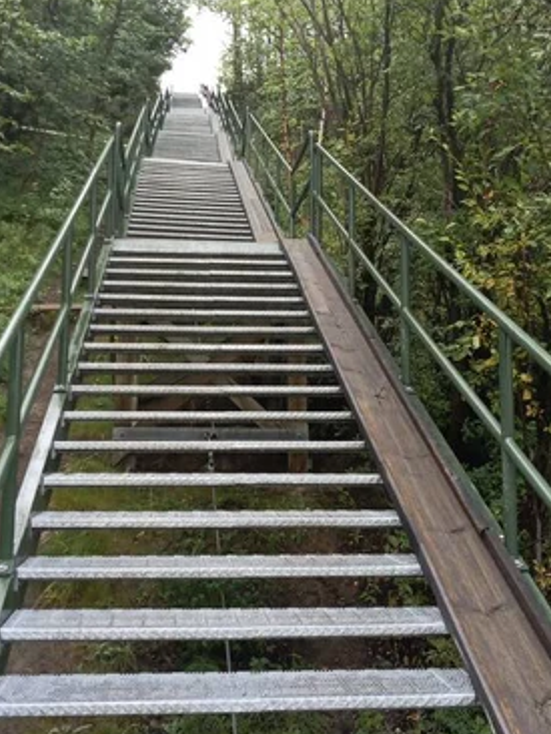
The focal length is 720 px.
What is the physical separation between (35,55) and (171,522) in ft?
31.8

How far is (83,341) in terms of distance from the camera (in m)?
4.44

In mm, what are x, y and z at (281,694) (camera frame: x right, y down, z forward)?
(16, 984, 2255)

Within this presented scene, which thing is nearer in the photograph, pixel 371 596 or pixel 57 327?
pixel 57 327

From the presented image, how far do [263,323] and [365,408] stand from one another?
1505 mm

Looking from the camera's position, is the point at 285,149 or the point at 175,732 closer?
the point at 175,732

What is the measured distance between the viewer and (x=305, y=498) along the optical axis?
569cm

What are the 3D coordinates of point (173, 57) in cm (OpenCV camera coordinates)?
(-254, -769, 1738)

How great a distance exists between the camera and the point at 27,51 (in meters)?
10.2

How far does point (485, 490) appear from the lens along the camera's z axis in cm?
630

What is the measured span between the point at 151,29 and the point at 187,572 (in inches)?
528

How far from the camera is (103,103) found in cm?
1440

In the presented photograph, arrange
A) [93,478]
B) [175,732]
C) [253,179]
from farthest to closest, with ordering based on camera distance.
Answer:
[253,179] → [175,732] → [93,478]

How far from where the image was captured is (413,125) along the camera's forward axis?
279 inches

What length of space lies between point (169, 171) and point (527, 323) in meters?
7.49

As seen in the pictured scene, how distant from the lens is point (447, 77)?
6.01 m

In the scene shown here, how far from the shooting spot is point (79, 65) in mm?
11496

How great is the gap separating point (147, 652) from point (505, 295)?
3.25 m

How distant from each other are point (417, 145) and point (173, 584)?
15.6ft

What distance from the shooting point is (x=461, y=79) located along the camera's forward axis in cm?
591

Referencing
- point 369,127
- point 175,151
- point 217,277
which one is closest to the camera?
point 217,277

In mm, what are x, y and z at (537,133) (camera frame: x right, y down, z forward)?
(1780, -1591, 4875)

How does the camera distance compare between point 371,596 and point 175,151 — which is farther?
point 175,151
